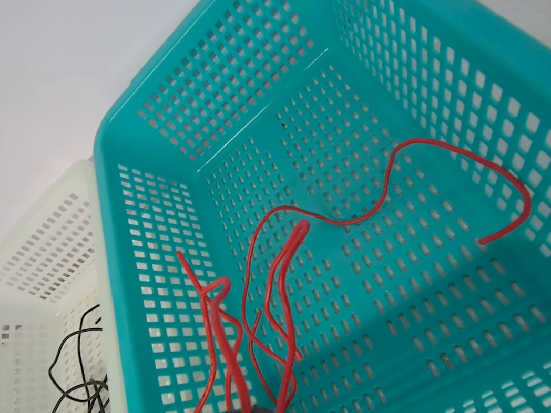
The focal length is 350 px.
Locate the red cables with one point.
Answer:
[283,303]

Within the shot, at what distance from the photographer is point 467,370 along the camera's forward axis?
0.212m

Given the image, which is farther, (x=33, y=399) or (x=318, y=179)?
(x=33, y=399)

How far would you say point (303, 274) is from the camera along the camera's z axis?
28.6cm

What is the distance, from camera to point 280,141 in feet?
1.141

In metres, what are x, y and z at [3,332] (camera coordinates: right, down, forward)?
(-0.330, 0.143, 0.394)

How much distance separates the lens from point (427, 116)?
0.824 feet

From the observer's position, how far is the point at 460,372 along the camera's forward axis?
0.698 feet

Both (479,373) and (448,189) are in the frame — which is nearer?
(479,373)

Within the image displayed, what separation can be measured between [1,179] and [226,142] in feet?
0.806

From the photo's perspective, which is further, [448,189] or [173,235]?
[173,235]

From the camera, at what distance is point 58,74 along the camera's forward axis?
0.307 metres

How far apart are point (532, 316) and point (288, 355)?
14.9 cm

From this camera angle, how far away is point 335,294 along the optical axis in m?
0.267

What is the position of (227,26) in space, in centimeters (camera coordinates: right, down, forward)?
(-4.3, -14.7, 31.4)

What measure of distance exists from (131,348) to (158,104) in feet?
0.705

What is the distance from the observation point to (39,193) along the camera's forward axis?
0.389 metres
